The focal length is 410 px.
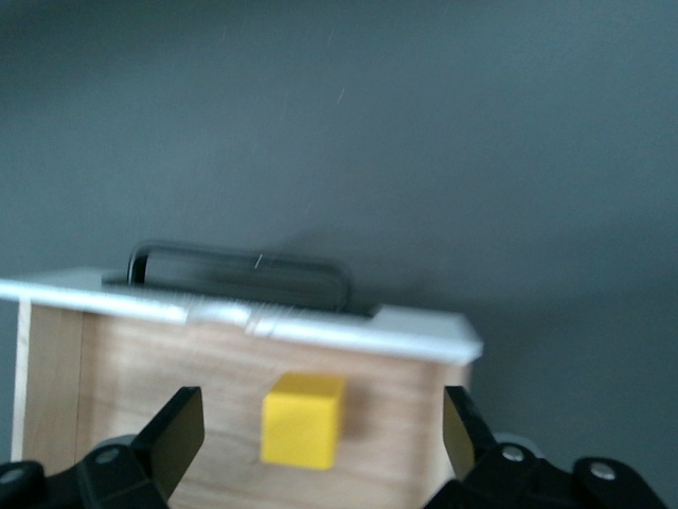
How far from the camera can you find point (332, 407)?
0.893 ft

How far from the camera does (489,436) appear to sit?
116 mm

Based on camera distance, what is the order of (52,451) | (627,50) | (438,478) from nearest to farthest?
(438,478) < (52,451) < (627,50)

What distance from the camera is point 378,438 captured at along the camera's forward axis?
1.041 feet

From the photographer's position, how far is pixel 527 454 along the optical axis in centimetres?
10.3

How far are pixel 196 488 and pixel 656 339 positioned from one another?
44.3 centimetres

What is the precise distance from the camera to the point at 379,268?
0.411 metres

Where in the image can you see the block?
(304,419)

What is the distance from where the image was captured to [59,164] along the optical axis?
43.6 centimetres

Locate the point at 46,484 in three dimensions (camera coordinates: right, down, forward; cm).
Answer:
(-7.3, 5.6, 10.0)

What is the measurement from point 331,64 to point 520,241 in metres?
0.247

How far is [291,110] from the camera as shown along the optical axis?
398 millimetres

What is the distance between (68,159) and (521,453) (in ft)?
1.632

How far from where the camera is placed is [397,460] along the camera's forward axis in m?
0.318

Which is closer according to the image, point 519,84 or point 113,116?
point 519,84

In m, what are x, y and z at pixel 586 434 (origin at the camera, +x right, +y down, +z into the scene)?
(0.248, 0.180, 0.411)

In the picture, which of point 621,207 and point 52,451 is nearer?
point 52,451

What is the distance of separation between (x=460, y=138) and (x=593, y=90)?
0.123m
